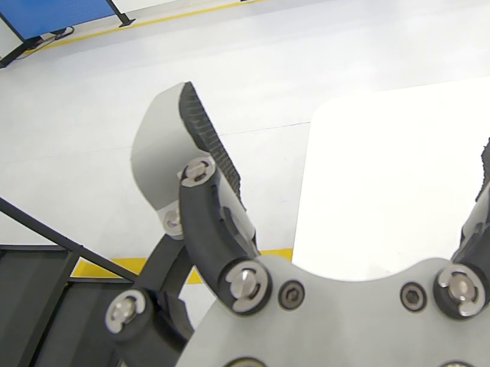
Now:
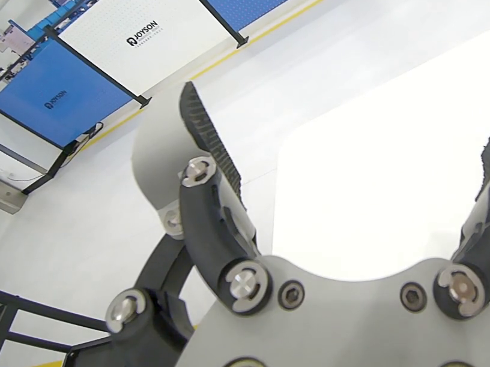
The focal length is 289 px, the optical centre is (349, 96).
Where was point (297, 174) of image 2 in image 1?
[334, 141]
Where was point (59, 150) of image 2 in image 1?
[19, 41]
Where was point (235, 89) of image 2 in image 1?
[228, 41]
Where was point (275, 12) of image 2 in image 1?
out of view
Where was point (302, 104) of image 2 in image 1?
[296, 77]
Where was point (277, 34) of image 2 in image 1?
[287, 2]
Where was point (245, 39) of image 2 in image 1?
out of view
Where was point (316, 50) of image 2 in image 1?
[323, 30]
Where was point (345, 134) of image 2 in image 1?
[387, 119]
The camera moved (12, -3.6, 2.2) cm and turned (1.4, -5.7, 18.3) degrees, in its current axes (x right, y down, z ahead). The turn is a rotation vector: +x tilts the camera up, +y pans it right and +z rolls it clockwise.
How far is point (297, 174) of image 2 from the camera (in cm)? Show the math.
Match in image 1: (334, 141)
Lens distortion: small
With the camera's turn undone = (334, 141) rotated by (-1.4, 5.7, -18.3) degrees = (378, 146)
Shift in x = 378 − 297 = 81 px
Pixels from centre = 378 − 349 = 29 px
Depth = (focal length × move right − pixels from centre × move ahead) / shift = (289 × 12 − 29 × 2.2) / 81 = (3468 − 63.8) / 81 = 3404.2 / 81 = 42.0 cm
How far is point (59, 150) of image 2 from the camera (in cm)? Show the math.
Match in image 1: (19, 41)
Lens distortion: too large to triangulate
Estimated depth ≈ 349.4 cm
